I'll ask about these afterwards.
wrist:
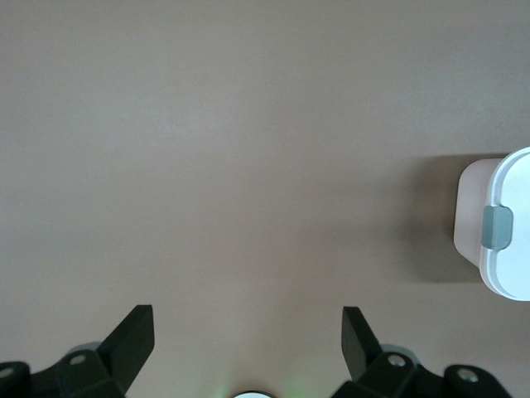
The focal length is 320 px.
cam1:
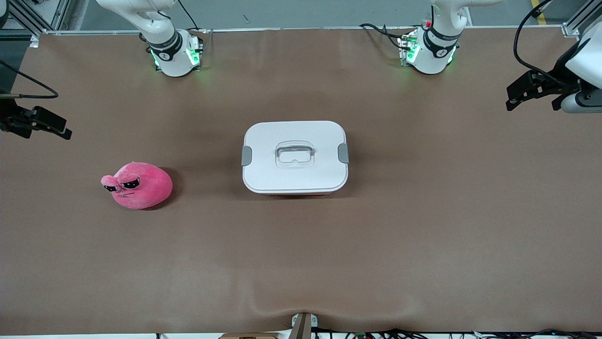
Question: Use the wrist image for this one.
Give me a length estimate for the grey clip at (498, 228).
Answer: About 2.7in.

